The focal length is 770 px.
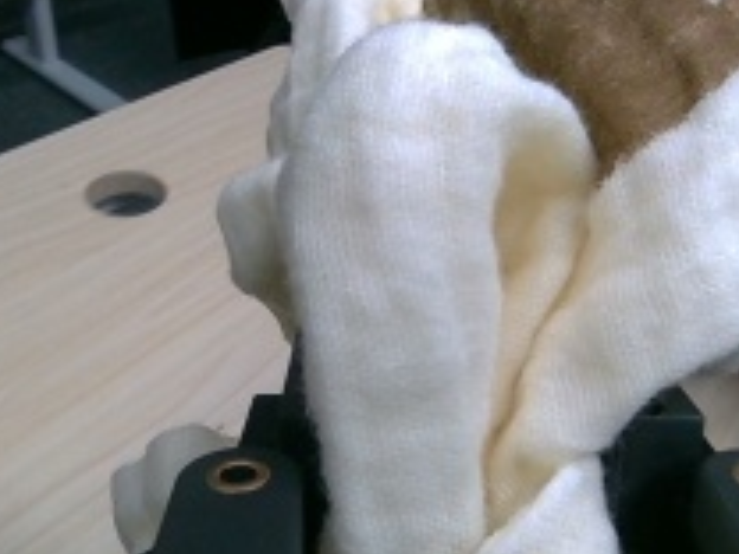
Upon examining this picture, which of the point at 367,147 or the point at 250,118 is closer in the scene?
the point at 367,147

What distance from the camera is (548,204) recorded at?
76 mm

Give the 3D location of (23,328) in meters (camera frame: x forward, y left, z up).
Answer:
(0.394, 0.177, -0.026)

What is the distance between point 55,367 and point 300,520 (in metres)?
0.346

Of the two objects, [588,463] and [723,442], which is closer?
[588,463]

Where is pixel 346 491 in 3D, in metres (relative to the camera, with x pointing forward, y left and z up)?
(0.071, 0.002, -0.020)

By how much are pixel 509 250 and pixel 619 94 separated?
0.018m

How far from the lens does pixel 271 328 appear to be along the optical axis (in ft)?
1.373

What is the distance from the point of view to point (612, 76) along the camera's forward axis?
75 millimetres

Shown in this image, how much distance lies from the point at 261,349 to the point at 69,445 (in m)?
0.106

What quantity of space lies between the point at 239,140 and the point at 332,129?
50.1cm

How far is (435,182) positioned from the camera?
0.069 meters

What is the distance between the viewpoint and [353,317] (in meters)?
0.070

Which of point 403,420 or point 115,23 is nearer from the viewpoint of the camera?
point 403,420

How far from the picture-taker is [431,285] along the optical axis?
0.069 metres

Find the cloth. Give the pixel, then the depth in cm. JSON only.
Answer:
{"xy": [524, 289], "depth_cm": 7.6}

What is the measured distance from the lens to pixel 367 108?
6.8 centimetres

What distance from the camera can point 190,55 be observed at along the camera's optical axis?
173.4 cm
